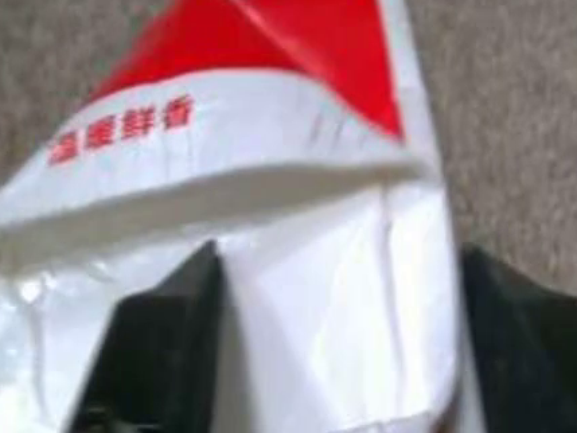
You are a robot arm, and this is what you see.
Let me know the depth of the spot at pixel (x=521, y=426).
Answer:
98 millimeters.
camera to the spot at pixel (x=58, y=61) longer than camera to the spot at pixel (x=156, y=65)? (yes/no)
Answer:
Yes.
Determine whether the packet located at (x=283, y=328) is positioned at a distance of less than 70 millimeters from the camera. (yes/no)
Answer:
No.
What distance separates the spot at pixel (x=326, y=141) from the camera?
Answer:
119 millimeters.
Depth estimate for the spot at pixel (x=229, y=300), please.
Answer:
116 millimeters.
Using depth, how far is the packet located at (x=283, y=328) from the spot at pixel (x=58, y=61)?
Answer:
94 millimeters.
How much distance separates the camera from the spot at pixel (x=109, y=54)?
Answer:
172 millimeters.
